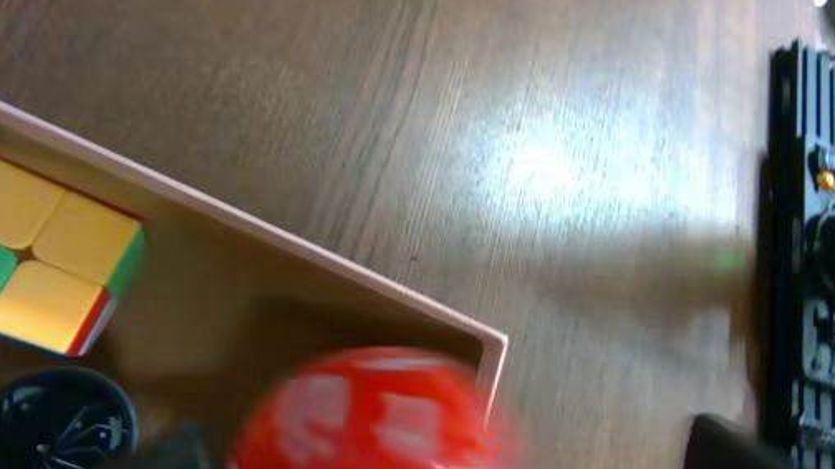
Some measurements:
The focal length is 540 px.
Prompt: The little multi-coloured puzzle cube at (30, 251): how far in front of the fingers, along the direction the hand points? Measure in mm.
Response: 85 mm

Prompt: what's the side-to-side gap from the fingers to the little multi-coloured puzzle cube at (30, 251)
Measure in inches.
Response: left 5.4 in

